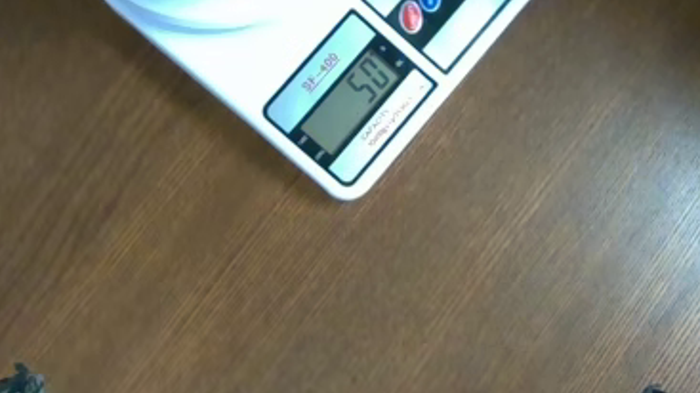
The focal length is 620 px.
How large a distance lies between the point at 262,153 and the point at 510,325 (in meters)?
0.149

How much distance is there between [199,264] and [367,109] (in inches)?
4.36

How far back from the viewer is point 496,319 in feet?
0.997

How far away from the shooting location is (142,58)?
315 millimetres

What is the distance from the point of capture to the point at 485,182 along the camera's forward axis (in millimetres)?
312

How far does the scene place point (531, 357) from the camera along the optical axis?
302 mm

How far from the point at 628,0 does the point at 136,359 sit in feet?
1.018

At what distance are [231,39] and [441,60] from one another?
10.1 cm

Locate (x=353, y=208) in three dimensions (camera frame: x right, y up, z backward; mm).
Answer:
(2, -6, -308)

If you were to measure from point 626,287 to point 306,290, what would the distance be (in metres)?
0.159

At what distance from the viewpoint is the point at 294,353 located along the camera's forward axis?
0.979 ft

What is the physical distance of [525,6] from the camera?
0.325 metres

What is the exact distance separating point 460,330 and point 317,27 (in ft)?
0.531

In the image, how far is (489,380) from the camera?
0.300m

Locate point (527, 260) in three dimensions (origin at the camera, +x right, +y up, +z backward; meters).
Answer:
(0.088, -0.032, -0.308)

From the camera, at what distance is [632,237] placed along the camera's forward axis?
0.312 meters

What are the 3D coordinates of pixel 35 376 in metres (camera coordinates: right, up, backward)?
(-0.151, -0.086, -0.293)

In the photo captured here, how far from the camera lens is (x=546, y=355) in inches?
11.91

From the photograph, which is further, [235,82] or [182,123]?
[182,123]

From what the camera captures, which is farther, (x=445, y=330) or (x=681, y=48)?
(x=681, y=48)

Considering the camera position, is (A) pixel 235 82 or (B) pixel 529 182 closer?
(A) pixel 235 82
